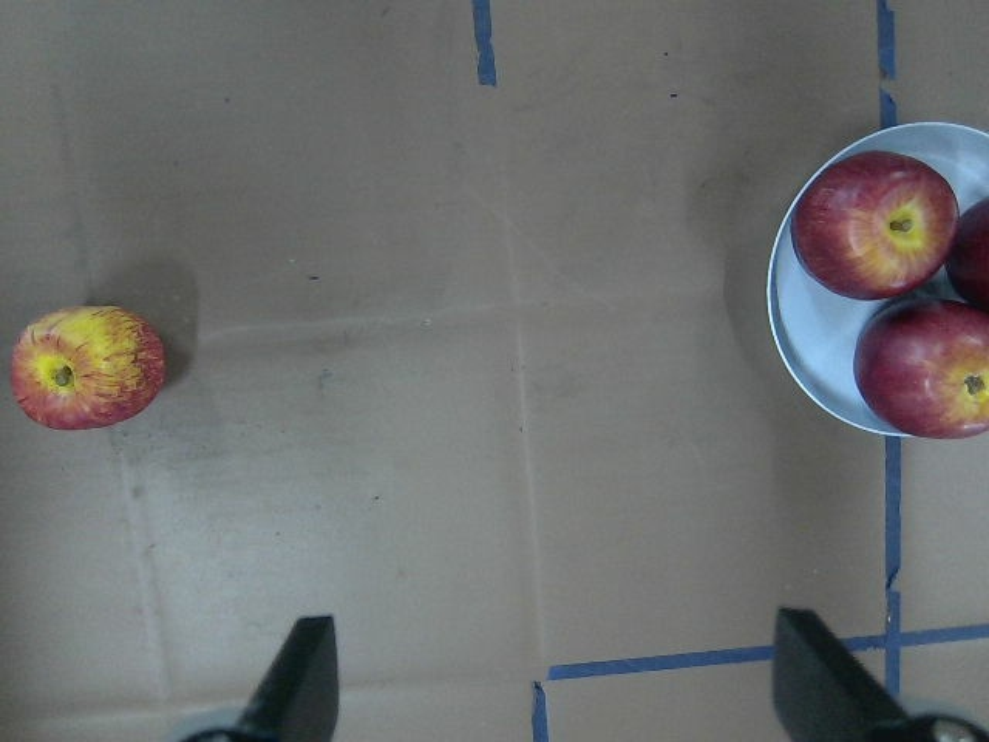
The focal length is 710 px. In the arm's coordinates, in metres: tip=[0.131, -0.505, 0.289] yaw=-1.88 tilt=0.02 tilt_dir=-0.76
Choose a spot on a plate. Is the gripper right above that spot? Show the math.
Plate: at (815, 323)
Spot straight below the gripper: (515, 429)
Offset right in the picture ≈ 0.184 m
Offset up in the picture ≈ 0.063 m
Picture right, in the arm's axes = (cos(yaw), sin(yaw)) = (cos(-1.88), sin(-1.88)) = (-0.304, -0.953)
Picture up, in the arm's axes = (-sin(yaw), cos(yaw)) = (0.953, -0.304)
Move = offset right × picture right + offset up × picture up = 0.184 × (-0.304, -0.953) + 0.063 × (0.953, -0.304) = (0.004, -0.195) m
Target = tip + move = (0.131, -0.505) + (0.004, -0.195) = (0.135, -0.700) m
Length of the move = √(0.004² + (-0.195)²) = 0.195 m
Lined up (within 0.02 m)? 0.195 ≥ 0.02, so no
